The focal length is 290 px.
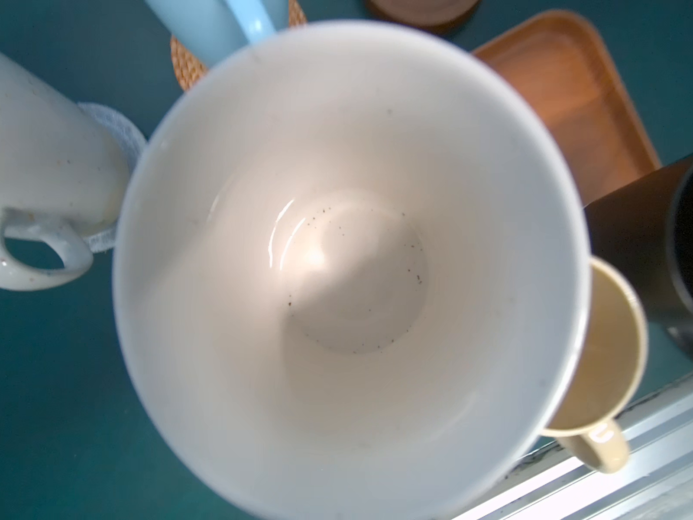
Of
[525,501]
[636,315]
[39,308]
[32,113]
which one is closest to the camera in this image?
[636,315]

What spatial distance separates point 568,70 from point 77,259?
0.35 metres

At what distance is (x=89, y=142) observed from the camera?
0.18m

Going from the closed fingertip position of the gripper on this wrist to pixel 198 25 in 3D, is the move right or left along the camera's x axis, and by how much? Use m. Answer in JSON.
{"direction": "left", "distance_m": 0.069}

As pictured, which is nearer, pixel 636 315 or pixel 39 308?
pixel 636 315

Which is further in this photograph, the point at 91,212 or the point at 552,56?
the point at 552,56

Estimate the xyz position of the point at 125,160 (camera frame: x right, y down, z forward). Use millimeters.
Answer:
(-154, -64, 216)

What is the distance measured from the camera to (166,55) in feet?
0.79

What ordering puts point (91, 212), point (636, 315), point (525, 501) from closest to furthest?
point (636, 315) < point (91, 212) < point (525, 501)

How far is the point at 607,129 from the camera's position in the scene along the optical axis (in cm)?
22.1

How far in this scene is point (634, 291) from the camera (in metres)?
0.14

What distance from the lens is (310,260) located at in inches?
5.08

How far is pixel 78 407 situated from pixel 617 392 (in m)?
0.36

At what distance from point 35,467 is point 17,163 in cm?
22.9

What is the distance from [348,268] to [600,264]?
118mm

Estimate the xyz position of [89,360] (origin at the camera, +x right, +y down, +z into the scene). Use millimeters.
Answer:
(-198, 73, 228)

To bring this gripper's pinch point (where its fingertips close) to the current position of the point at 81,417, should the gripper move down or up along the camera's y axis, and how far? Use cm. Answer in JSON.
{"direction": "down", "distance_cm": 5.5}

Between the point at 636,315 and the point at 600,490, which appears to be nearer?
the point at 636,315

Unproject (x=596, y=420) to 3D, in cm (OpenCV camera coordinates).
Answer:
(12.8, 7.6, 13.6)

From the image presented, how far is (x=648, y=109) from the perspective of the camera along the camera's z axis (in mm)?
224

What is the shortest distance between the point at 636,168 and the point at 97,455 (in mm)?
464

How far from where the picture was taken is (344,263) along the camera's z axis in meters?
0.13

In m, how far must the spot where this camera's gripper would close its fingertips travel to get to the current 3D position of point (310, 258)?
0.07

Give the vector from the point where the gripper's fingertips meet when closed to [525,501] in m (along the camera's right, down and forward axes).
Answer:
(0.137, 0.118, 0.118)

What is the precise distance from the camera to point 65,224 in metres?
0.17

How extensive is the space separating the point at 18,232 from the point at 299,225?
0.463ft

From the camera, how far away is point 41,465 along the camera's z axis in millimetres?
224
